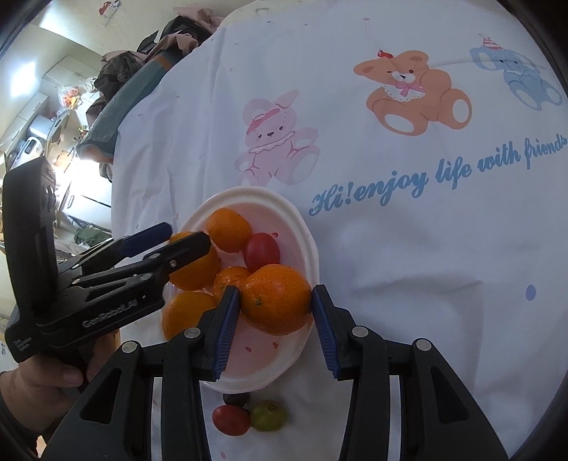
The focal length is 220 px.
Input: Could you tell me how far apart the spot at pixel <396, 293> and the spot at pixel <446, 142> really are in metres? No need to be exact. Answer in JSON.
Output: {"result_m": 0.12}
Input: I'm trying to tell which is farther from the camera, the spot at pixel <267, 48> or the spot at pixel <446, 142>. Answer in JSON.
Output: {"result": "spot at pixel <267, 48>"}
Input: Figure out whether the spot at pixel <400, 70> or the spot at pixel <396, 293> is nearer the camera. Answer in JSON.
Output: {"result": "spot at pixel <396, 293>"}
